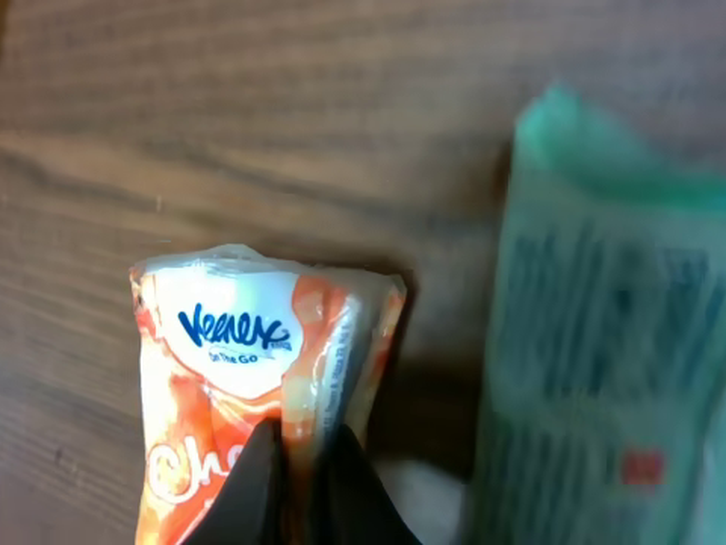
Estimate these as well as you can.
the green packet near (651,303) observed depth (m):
0.063
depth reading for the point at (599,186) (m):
0.068
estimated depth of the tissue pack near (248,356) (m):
0.082
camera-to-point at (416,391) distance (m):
0.102
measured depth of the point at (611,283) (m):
0.065
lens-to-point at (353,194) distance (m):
0.101
